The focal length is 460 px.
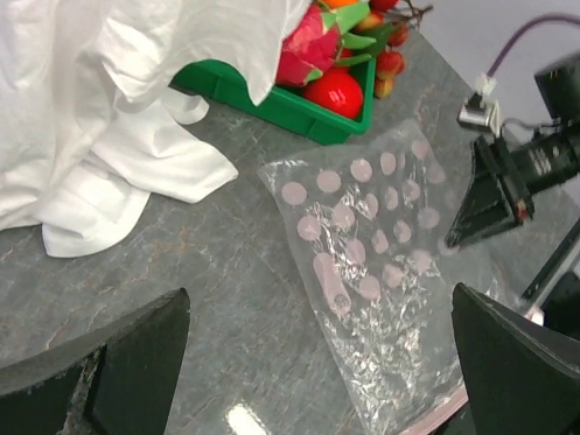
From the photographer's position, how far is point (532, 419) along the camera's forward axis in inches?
3.39

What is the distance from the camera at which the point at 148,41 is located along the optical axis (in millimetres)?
291

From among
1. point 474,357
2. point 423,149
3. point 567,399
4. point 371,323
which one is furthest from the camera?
point 423,149

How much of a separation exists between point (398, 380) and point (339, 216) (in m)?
0.202

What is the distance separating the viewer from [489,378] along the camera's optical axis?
0.360 feet

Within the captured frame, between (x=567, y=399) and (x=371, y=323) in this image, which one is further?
(x=371, y=323)

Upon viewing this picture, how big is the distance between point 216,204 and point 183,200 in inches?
1.44

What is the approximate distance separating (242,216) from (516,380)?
1.408ft

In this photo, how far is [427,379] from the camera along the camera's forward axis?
1.597 ft

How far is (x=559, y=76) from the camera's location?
1.350 ft

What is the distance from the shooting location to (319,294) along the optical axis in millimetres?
495

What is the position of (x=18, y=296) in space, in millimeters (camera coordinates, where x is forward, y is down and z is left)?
(392, 66, 225)

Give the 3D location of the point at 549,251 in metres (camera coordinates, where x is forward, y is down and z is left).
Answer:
(0.676, 0.052, -0.401)

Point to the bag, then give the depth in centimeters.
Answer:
(377, 252), 55.1 centimeters

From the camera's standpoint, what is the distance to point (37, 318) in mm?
388

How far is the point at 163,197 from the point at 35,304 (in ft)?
0.512

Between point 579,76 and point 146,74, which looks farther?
point 579,76

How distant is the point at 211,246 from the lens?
47.8cm
